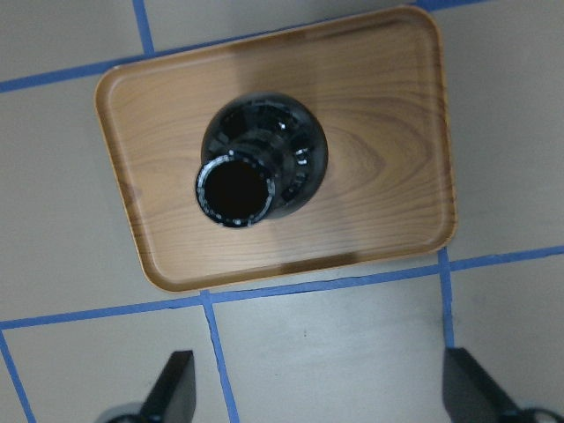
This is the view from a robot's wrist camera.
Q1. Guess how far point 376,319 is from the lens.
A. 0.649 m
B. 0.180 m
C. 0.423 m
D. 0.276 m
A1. C

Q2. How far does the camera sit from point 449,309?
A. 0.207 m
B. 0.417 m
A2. B

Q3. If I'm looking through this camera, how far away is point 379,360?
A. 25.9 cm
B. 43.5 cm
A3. B

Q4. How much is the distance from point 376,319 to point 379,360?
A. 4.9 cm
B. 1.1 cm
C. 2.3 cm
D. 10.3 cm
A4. A

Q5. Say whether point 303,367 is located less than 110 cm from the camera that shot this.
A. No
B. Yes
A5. B

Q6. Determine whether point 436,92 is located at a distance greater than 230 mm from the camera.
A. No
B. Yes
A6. B

